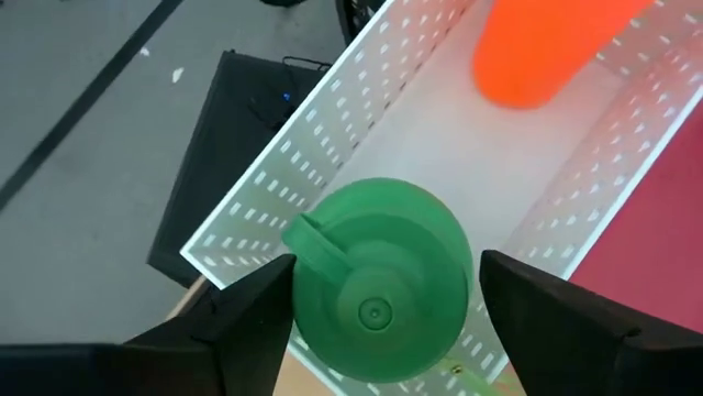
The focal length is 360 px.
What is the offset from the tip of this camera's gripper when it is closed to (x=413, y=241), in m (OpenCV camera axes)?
(0.005, -0.009, -0.017)

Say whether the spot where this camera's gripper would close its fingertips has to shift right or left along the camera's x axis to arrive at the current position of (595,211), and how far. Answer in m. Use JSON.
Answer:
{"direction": "right", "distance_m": 0.096}

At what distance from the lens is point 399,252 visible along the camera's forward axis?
0.09 meters

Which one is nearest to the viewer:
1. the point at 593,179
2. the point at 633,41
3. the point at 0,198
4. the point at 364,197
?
the point at 364,197

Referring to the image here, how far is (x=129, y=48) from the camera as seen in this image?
131.7 centimetres

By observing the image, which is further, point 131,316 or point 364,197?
point 131,316

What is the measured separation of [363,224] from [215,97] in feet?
2.41

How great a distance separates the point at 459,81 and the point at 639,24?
0.370 ft

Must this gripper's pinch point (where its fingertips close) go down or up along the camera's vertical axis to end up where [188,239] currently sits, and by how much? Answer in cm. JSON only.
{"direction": "down", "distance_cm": 5.3}

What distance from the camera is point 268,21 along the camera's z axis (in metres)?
1.27

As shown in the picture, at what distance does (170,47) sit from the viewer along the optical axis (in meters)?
1.30

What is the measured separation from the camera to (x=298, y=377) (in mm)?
267

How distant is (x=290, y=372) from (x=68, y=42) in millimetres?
1675

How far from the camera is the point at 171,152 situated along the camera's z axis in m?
1.24

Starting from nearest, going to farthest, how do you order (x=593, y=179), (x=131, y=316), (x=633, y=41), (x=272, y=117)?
(x=593, y=179) < (x=633, y=41) < (x=272, y=117) < (x=131, y=316)

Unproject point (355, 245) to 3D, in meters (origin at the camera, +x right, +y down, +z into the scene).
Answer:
(0.000, 0.011, 0.093)

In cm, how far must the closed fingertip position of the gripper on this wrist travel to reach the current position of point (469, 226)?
16.7

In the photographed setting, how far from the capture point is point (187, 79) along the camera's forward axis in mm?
1269

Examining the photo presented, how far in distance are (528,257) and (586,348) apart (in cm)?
14.1

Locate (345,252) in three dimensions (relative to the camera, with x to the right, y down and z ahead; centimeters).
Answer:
(-0.2, 1.3, 9.2)

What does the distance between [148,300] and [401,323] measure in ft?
4.29

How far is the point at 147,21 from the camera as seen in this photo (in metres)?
1.33

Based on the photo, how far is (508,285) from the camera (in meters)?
0.09

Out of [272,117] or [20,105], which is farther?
[20,105]

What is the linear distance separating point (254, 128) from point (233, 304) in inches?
27.06

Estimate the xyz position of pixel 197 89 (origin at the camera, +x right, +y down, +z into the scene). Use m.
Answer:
(-0.559, -0.400, 1.258)

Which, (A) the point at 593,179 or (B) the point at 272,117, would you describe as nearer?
(A) the point at 593,179
